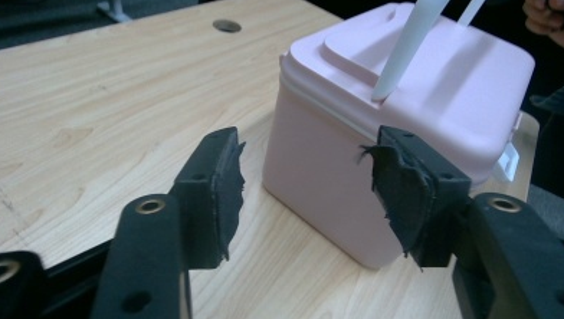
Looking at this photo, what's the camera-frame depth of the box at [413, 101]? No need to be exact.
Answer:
184 millimetres
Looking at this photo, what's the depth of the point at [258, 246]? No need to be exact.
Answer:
271 millimetres
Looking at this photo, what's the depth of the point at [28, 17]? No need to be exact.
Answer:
1598 millimetres
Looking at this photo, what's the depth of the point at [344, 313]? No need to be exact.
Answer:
246 millimetres
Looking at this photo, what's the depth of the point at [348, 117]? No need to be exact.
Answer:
199 millimetres
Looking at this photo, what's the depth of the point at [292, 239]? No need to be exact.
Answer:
282 millimetres
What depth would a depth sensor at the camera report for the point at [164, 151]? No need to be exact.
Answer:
323 millimetres
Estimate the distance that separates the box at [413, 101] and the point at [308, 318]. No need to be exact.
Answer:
176 millimetres
